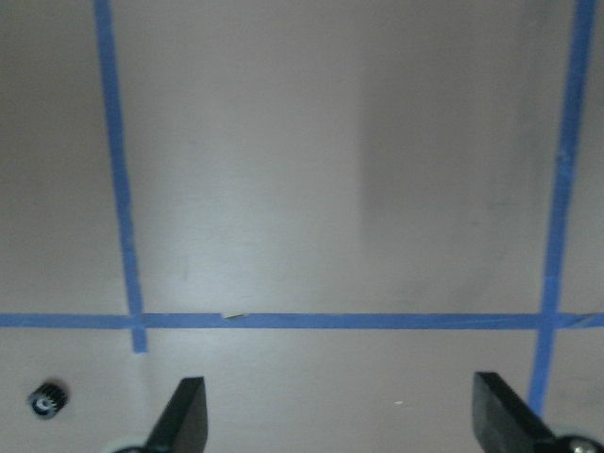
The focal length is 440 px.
does the tool need to go right to center on the gear near [49, 398]
Options: No | Yes
-> No
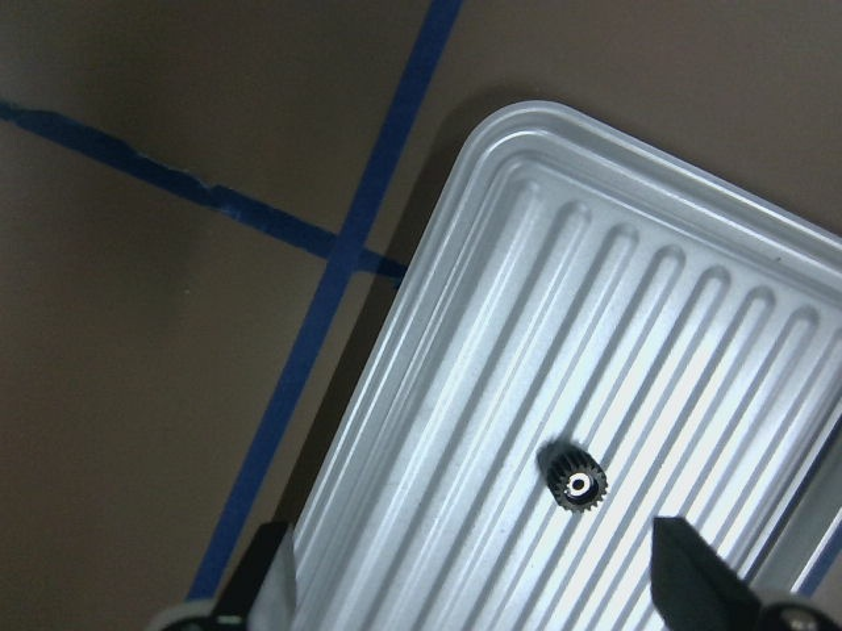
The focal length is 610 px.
does the tool need to go right to center on the gear near [576, 480]
Options: No | Yes
-> Yes
